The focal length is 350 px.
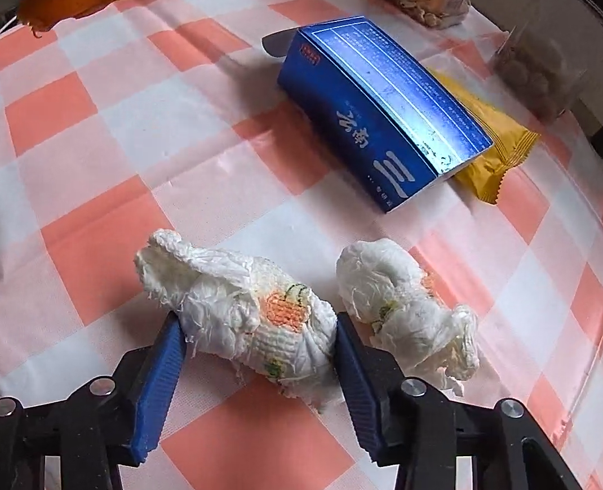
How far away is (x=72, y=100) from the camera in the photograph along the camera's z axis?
0.558 ft

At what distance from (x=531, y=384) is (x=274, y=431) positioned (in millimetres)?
149

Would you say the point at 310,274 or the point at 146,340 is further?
the point at 310,274

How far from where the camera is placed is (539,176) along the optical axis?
0.232 metres

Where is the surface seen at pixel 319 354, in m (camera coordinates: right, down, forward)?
(0.006, 0.036, 0.110)

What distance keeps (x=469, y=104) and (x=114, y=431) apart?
24.9 cm

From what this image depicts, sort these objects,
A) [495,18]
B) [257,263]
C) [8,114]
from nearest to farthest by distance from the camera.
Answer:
[257,263] < [8,114] < [495,18]

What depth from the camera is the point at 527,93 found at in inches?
10.80

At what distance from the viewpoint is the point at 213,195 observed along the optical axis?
0.535ft

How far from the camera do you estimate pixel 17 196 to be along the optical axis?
0.137m

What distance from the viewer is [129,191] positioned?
0.505 ft

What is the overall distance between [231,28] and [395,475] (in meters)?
0.302

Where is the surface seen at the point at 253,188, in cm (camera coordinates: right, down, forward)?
(-2.4, -2.8, 16.9)

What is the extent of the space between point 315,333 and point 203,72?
17.7 cm

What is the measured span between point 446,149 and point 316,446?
0.481 ft

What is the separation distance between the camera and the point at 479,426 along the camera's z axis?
70 mm

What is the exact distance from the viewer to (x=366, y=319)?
13.7 centimetres

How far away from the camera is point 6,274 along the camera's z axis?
12.0cm

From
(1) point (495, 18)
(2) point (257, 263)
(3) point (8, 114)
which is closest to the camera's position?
(2) point (257, 263)

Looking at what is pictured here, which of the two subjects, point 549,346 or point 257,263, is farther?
point 549,346

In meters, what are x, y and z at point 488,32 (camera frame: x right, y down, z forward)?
(0.251, -0.267, 0.338)

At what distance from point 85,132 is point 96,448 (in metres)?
0.174

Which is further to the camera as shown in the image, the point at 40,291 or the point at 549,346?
the point at 549,346
